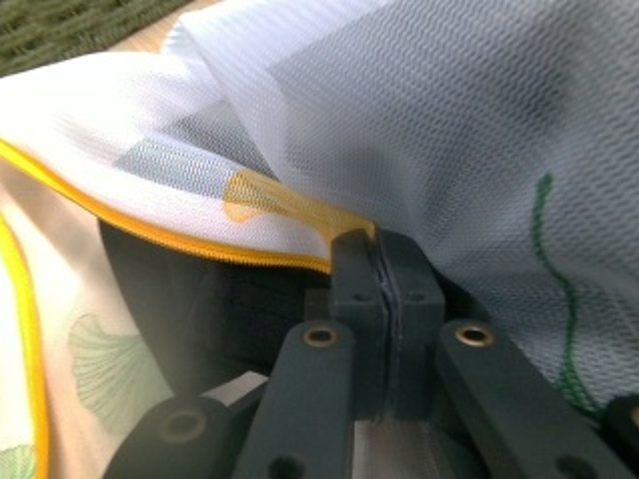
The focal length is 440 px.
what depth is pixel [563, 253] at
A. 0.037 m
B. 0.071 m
B.
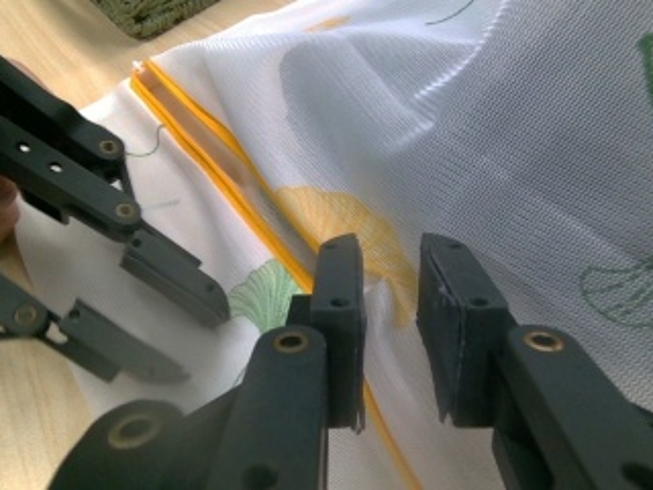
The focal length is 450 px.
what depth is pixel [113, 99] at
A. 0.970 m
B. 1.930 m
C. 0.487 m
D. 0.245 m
D.
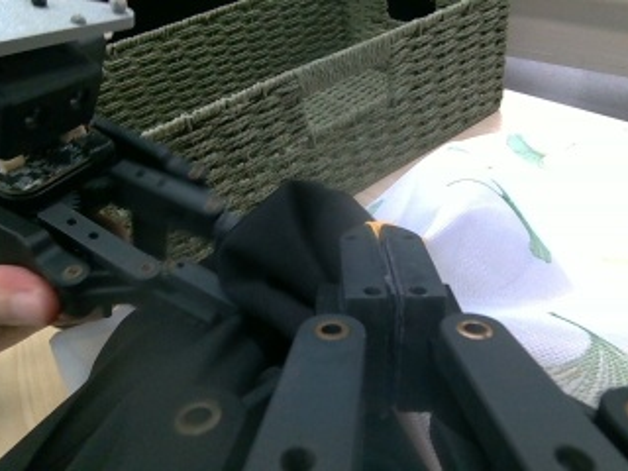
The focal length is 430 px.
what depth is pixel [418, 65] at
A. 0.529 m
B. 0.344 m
B.
